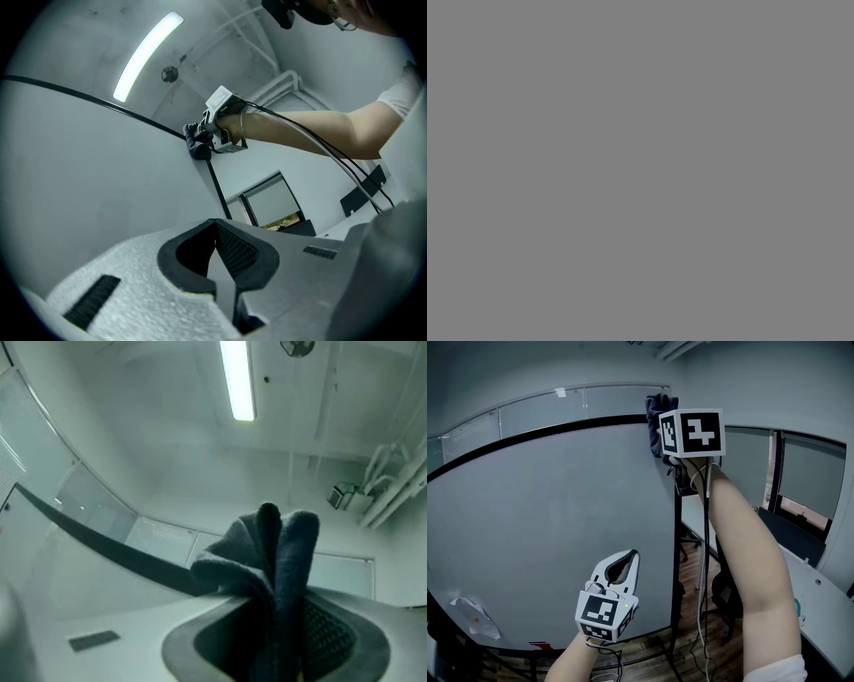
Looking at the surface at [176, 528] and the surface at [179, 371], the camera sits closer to the surface at [179, 371].
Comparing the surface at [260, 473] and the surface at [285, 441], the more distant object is the surface at [260, 473].
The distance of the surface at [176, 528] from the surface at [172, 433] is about 1.6 m.
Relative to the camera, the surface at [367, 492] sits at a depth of 1.4 m.
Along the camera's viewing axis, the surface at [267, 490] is 2.4 m out.
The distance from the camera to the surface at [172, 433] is 3.0 m.
